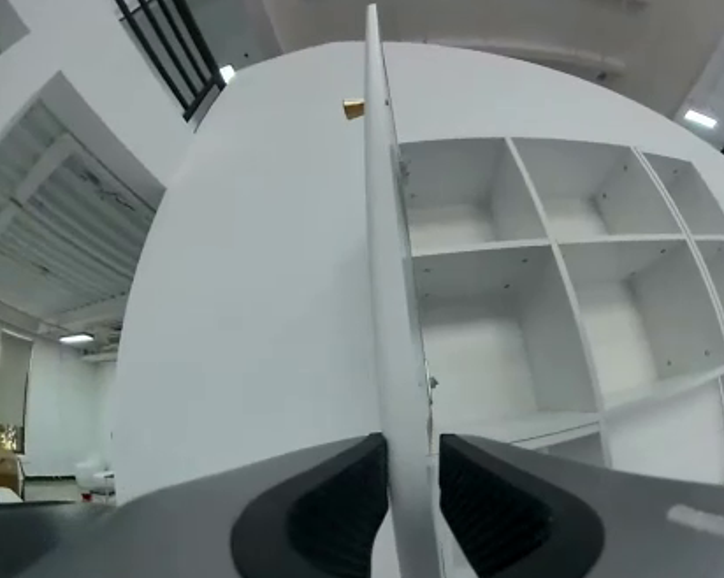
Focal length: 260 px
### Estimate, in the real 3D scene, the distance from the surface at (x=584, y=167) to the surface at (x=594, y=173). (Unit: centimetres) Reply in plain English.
Estimated: 5.2 cm.

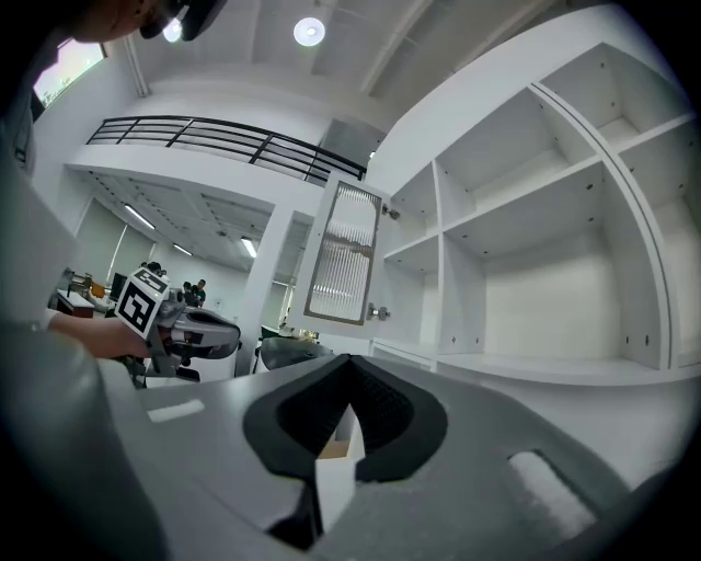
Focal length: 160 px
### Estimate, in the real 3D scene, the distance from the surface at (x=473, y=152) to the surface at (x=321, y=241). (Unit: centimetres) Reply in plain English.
Estimated: 60.7 cm.

